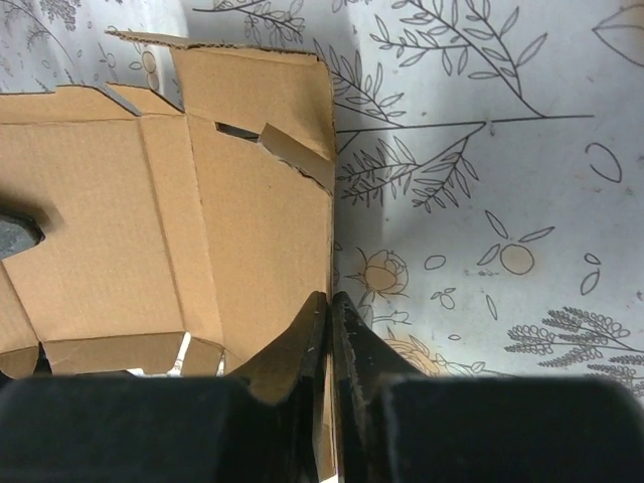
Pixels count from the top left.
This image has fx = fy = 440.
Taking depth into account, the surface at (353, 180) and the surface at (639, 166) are 79 mm apart.
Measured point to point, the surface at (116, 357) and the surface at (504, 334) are 206 mm apart.
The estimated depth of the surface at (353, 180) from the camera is 146 mm.
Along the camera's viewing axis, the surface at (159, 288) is 227 mm out.
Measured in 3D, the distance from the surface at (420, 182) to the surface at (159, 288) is 155 mm.
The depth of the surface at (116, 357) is 242 mm.
